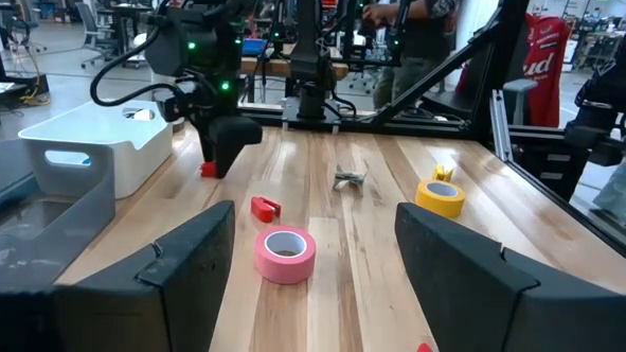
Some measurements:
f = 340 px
[request] From the camera's view, does the yellow tape roll seen at <441, 196> sit to the right or to the left of the pink tape roll seen at <285, 245>?
[reply] right
[request] Is the gripper's fingertip position short of the yellow tape roll seen at <441, 196> after moving 15 inches forward? Return a boolean.
[reply] false
